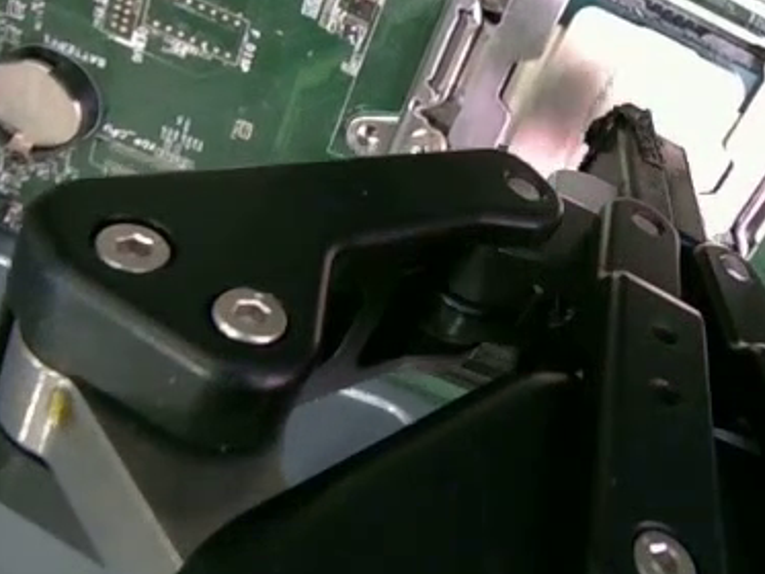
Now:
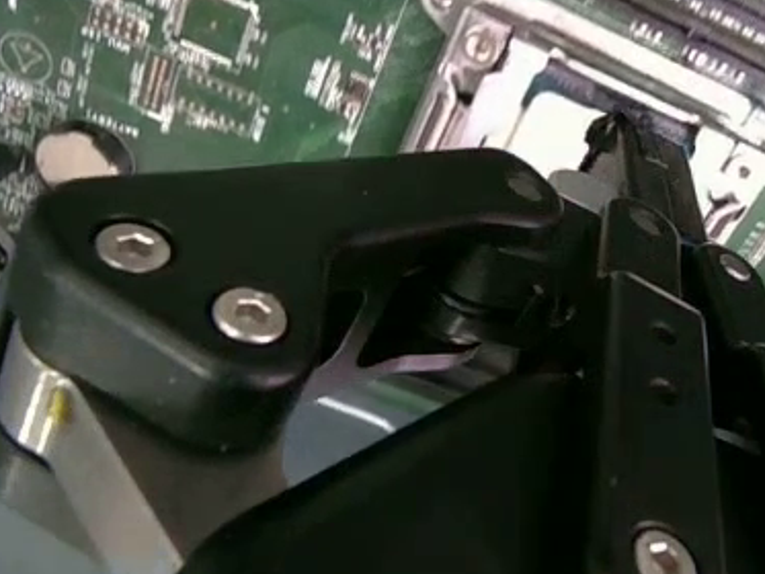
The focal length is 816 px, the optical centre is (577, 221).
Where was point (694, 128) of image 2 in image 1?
[763, 53]
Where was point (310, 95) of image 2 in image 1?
[308, 15]
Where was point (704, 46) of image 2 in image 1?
out of view
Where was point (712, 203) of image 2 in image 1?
out of view
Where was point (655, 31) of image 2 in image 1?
out of view
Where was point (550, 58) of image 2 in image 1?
out of view
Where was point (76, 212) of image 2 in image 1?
on the gripper
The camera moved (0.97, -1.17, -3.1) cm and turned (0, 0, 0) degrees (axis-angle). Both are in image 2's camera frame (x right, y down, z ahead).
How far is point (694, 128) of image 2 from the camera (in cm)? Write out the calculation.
In image 1: (763, 53)
Lens distortion: small
Without the rotation = (763, 53) rotated by (0, 0, 0) degrees = (763, 53)
Disparity in y = 53 - 128 = -75 px
Pixels from centre = 53 - 221 = -168 px
Depth = (focal length * move down - pixels from centre * move ahead) / disparity = (816 * (-1.17) - (-168) * (-3.1)) / (-75) = (-954.72 - 520.8) / (-75) = -1475.52 / (-75) = 19.7 cm
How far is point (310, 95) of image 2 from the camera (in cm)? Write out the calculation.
In image 1: (308, 15)
Lens distortion: small
Without the rotation = (308, 15) rotated by (0, 0, 0) degrees = (308, 15)
Disparity in y = 15 - 95 = -80 px
Pixels from centre = 15 - 221 = -206 px
Depth = (focal length * move down - pixels from centre * move ahead) / disparity = (816 * (-1.17) - (-206) * (-3.1)) / (-80) = (-954.72 - 638.6) / (-80) = -1593.32 / (-80) = 19.9 cm
